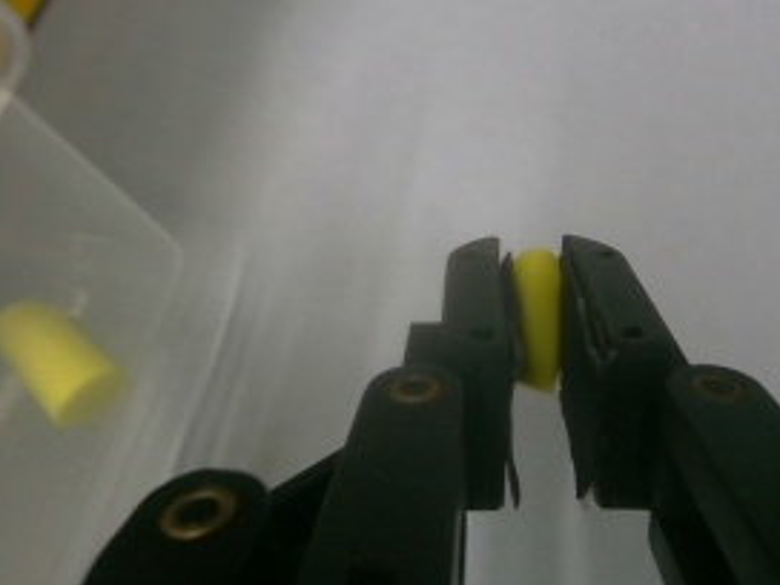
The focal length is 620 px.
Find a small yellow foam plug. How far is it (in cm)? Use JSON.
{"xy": [70, 374], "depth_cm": 10.2}
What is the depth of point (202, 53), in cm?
16.7
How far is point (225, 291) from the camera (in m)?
0.14
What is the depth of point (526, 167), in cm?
15.7
